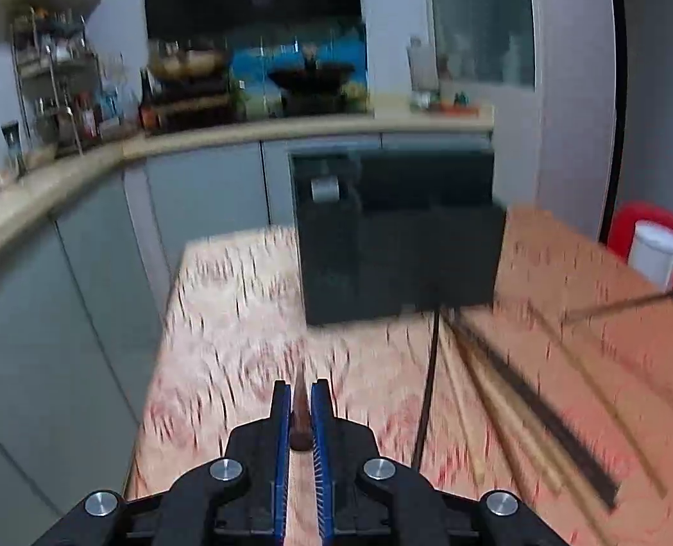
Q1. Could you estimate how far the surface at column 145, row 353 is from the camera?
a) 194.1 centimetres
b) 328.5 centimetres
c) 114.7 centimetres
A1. c)

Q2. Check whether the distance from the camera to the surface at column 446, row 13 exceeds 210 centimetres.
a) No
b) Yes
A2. a)

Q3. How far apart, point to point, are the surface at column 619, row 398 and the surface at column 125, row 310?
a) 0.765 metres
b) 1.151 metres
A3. b)

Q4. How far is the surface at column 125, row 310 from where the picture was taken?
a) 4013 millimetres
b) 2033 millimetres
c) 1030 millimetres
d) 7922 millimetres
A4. c)

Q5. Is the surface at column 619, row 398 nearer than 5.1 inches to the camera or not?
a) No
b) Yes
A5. a)

